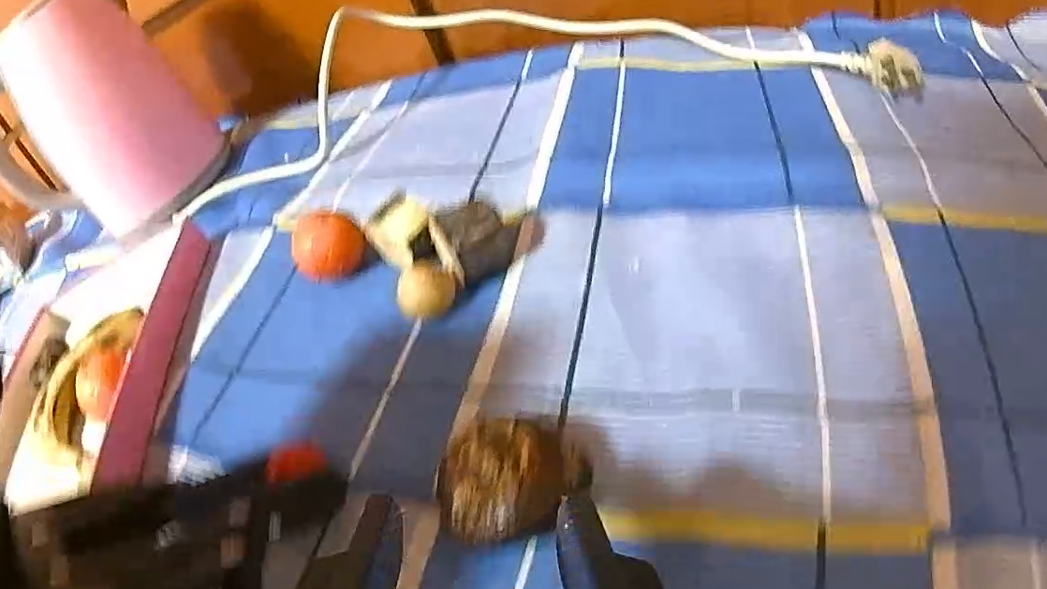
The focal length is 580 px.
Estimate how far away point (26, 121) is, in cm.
35.5
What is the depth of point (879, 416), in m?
0.160
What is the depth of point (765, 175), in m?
0.247
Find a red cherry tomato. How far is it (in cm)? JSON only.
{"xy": [103, 367], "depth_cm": 26.7}
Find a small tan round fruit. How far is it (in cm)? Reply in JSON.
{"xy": [425, 291], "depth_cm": 24.8}
